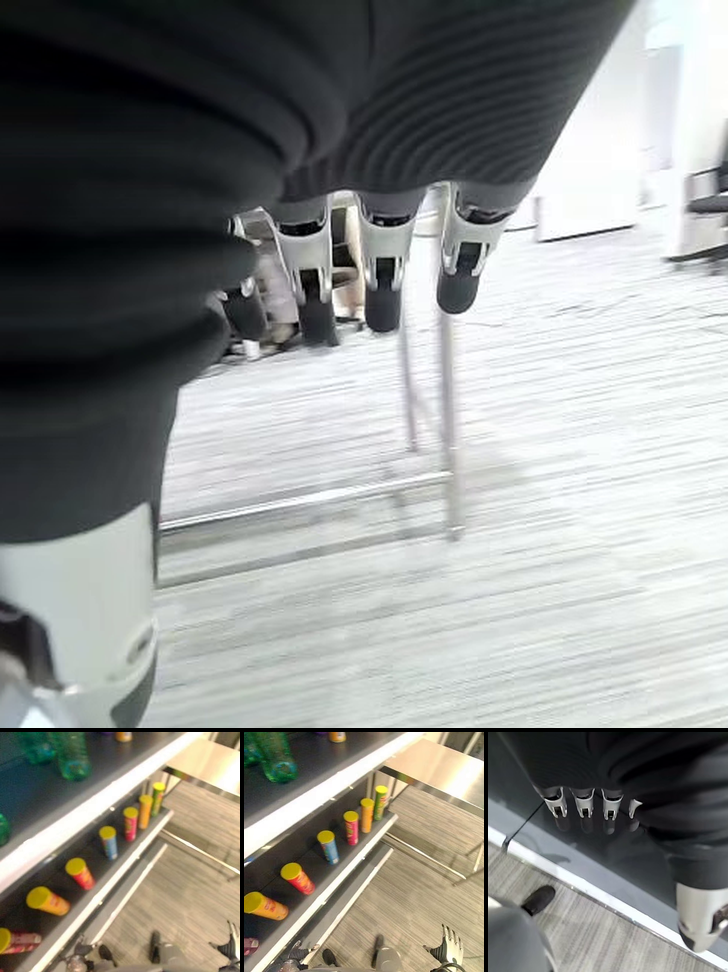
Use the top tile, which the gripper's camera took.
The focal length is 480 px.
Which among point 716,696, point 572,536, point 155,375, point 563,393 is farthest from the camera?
point 563,393

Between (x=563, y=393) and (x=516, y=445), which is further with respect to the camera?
(x=563, y=393)

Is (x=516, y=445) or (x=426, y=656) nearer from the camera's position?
(x=426, y=656)

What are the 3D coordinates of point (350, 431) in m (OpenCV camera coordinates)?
(-0.052, 0.228, 1.608)

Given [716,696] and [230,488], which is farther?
[230,488]

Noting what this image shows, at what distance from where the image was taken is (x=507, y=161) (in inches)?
3.63

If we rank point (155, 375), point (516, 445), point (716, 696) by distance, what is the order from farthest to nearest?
point (516, 445)
point (716, 696)
point (155, 375)

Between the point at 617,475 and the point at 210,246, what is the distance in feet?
4.210

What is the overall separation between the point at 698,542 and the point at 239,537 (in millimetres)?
967

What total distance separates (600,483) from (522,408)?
0.471 meters

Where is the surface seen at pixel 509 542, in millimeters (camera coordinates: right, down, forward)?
(300, 368, 988)

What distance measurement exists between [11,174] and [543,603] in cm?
96.2

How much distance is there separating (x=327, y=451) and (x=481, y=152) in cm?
145.7

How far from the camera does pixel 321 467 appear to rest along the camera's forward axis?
1400mm

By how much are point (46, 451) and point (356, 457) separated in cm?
139.2

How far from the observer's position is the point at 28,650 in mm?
73

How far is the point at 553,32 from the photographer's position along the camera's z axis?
6.9cm

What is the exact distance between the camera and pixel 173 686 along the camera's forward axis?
0.775 metres

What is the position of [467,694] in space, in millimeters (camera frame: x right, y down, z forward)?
(153, 488, 697)

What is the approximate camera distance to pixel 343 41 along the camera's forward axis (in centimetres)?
6.2

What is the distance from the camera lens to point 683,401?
1469 millimetres

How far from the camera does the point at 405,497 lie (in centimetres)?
119.3

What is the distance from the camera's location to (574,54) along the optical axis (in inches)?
2.87
